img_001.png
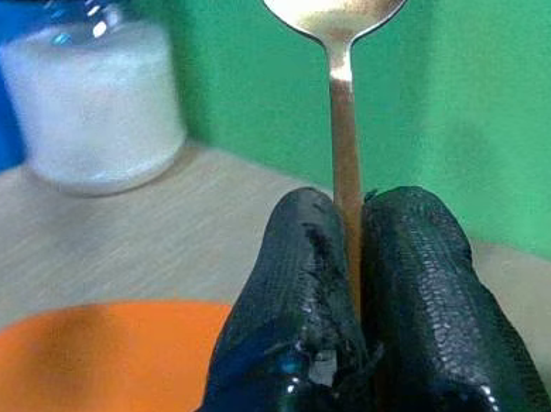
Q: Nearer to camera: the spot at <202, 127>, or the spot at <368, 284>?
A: The spot at <368, 284>
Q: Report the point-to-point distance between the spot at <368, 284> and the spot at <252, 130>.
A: ~0.325 m
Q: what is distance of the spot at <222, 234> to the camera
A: ~0.352 m
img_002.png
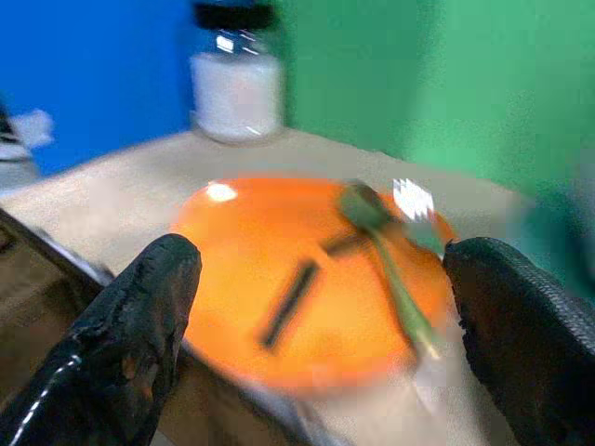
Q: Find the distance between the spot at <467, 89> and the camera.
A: ~0.384 m
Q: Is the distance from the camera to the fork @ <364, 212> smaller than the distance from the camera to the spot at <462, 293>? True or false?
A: False
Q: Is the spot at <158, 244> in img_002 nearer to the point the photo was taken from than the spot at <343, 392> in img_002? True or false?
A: True
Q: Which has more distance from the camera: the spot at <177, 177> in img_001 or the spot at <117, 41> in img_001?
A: The spot at <177, 177> in img_001
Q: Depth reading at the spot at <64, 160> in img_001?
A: ~0.370 m
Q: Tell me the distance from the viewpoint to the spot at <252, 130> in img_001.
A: ~0.398 m
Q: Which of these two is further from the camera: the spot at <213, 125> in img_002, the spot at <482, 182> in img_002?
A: The spot at <213, 125> in img_002
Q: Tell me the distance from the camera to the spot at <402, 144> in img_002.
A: ~0.453 m
